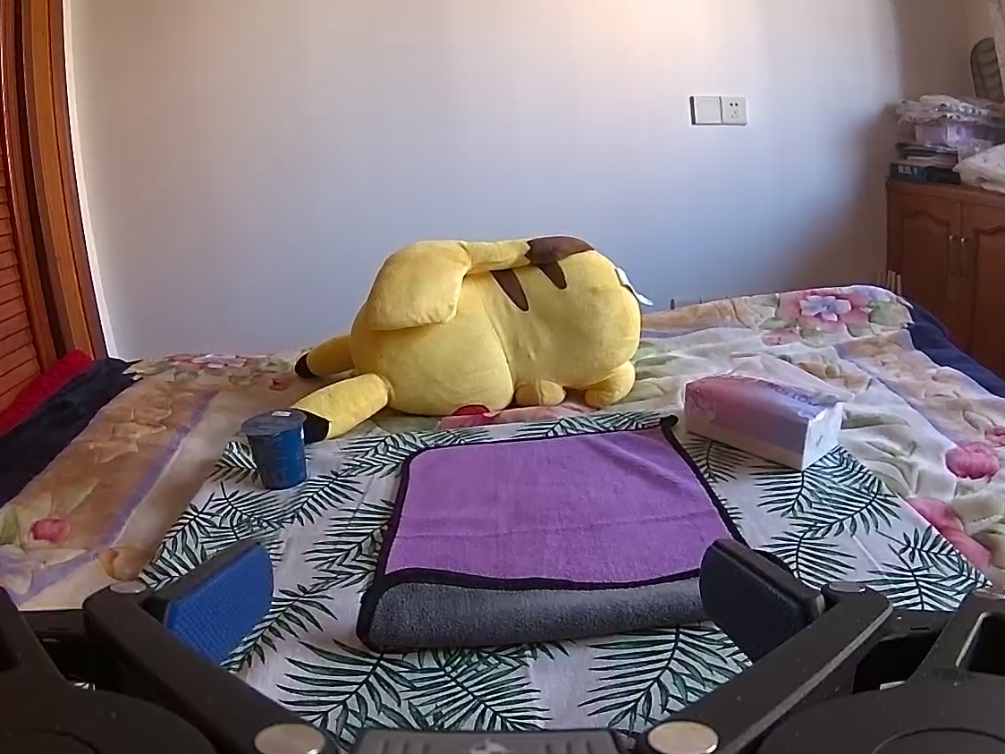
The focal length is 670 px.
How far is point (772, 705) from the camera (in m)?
0.065
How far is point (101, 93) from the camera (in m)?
1.619
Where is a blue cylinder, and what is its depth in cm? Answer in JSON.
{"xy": [275, 448], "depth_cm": 63.5}
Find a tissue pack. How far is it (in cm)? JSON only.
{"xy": [763, 420], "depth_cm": 62.3}
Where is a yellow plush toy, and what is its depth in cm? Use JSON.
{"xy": [494, 336], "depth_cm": 84.9}
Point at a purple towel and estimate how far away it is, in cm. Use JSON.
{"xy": [540, 514], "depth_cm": 56.9}
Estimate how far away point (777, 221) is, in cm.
181.9
